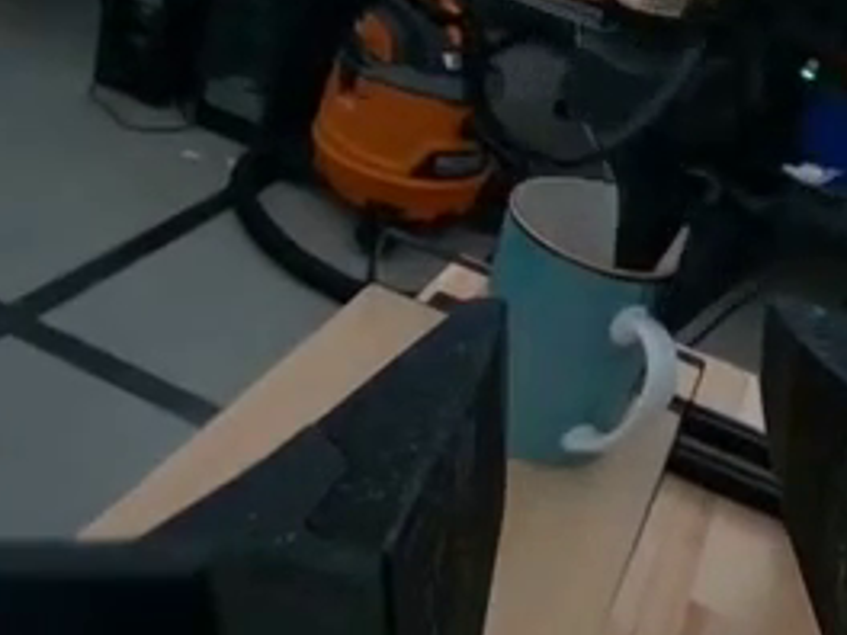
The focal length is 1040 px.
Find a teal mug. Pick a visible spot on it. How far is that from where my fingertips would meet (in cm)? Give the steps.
Where the fingertips would meet: at (655, 355), depth: about 11.0 cm
Teal mug: at (591, 344), depth: about 46.3 cm
Ahead = object depth - fingertip depth = 46.3 - 11.0 = 35.3 cm
Right of the fingertips: about 0.5 cm
Down from the fingertips: about 5.7 cm
Distance = sqrt(ahead^2 + right^2 + down^2) = sqrt(35.3^2 + 0.5^2 + 5.7^2) = 35.8 cm
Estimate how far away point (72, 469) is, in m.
1.719
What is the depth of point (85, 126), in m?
2.800
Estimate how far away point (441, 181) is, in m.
2.669
